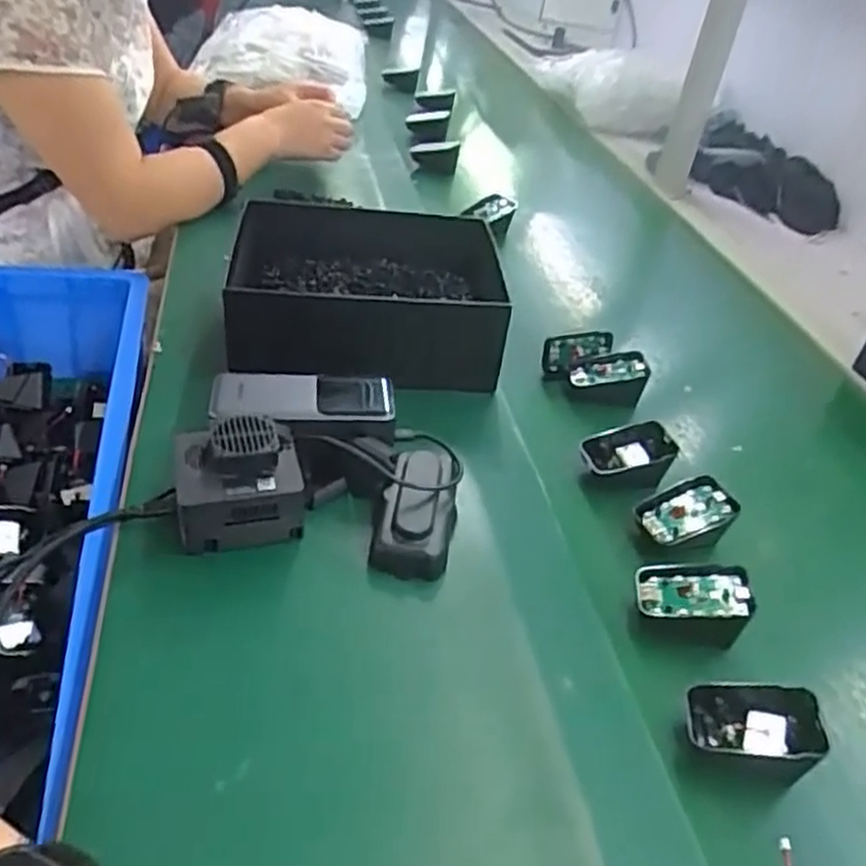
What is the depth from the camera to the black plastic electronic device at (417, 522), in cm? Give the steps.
Opposite edges: (432, 446), (406, 580)
Real span across the line of sight: about 9.3 cm
Span in pixels = sqrt((432 - 406)^2 + (580 - 446)^2) = 136 px
Focal length: about 780 px
Distance from the camera = focal length * real span / span in pixels = 780 * 9.3 / 136 = 53.3 cm
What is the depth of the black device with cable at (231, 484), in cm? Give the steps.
Opposite edges: (240, 416), (239, 548)
Real span across the line of sight: about 8.6 cm
Span in pixels = sqrt((240 - 239)^2 + (548 - 416)^2) = 132 px
Distance from the camera = focal length * real span / span in pixels = 780 * 8.6 / 132 = 50.8 cm
